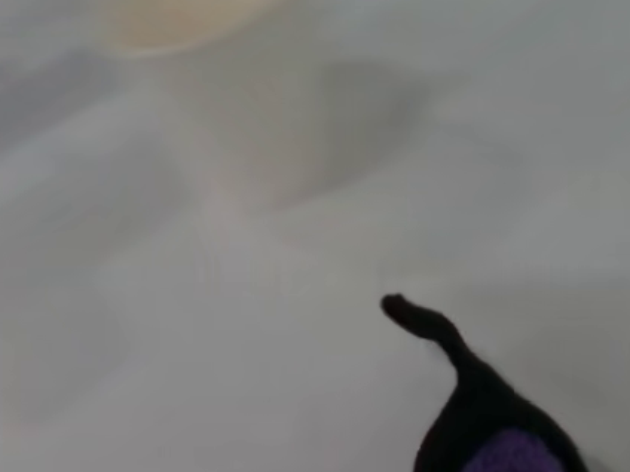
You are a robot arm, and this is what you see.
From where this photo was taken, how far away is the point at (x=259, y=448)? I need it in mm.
The point at (x=259, y=448) sits about 283 mm away.
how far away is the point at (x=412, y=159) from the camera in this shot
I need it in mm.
The camera is 344 mm from the point at (x=412, y=159).
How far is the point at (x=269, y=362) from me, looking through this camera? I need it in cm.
Approximately 30.3 cm.
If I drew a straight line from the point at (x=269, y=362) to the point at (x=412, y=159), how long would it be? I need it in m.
Roughly 0.099 m.
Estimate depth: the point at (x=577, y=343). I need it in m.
I'd estimate 0.276 m.
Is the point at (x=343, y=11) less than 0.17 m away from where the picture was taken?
No
